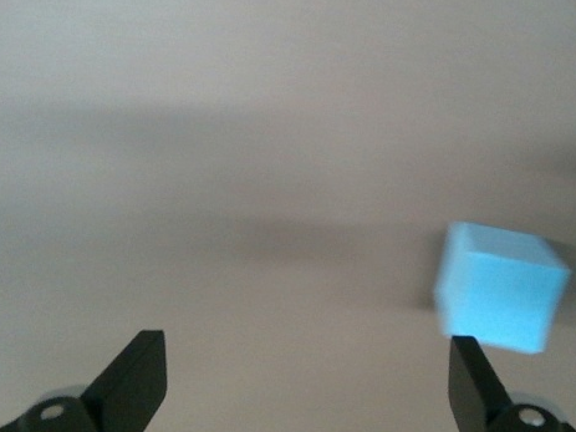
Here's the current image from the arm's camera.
Measure the gap from the fingertips to the blue block. Tell me briefly.
The blue block sits 160 millimeters from the gripper's fingertips.
